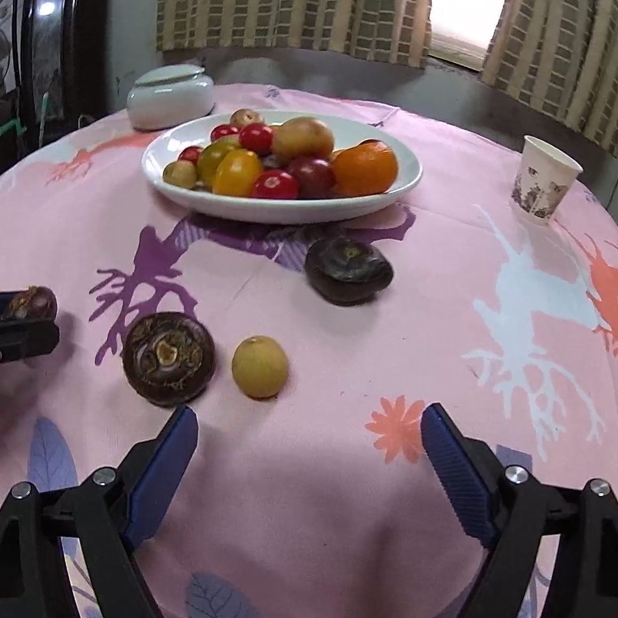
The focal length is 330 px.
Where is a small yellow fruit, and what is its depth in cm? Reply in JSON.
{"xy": [259, 367], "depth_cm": 13.2}
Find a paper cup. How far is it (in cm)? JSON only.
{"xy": [543, 187], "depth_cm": 24.9}
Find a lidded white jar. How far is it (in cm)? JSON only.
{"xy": [170, 97], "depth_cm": 33.9}
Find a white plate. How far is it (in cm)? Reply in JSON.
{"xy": [155, 161], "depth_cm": 24.5}
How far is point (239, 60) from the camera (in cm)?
83.4
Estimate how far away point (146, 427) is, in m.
0.13
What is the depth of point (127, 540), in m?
0.05
